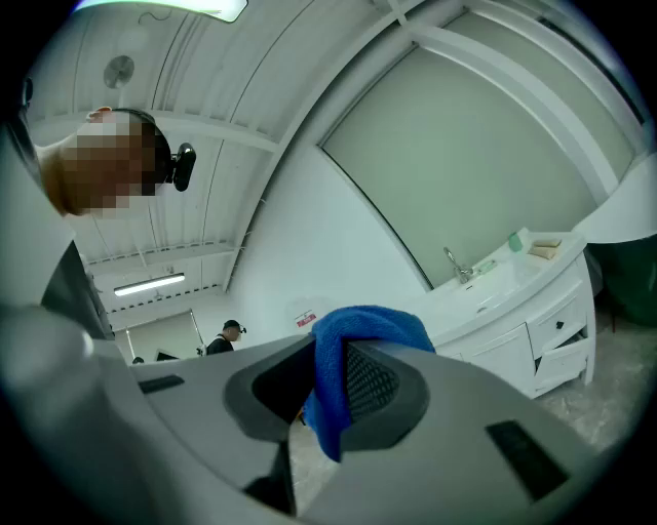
<question>How much distance separates the camera from the spot at pixel 440,199?
a) 1.0 m
b) 1.6 m</question>
<answer>a</answer>
<question>Along the viewing direction, how far away is the spot at pixel 387,164?
a) 1.9 m
b) 1.2 m</question>
<answer>b</answer>
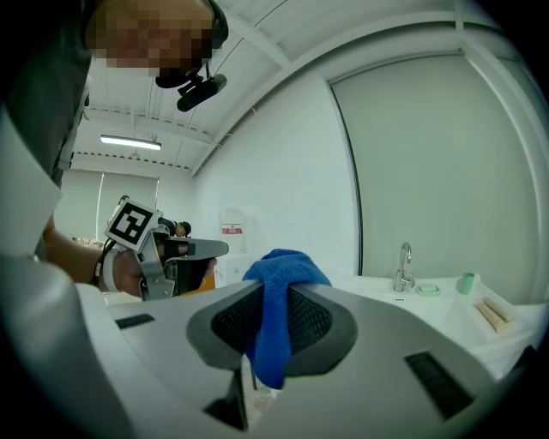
<question>How much distance separates the camera from the spot at pixel 265,232?
a) 4.7 m
b) 2.5 m
c) 9.2 m
d) 1.3 m</question>
<answer>d</answer>
<question>Along the viewing direction, how far away is the spot at pixel 324,216?
a) 0.9 m
b) 0.6 m</question>
<answer>a</answer>
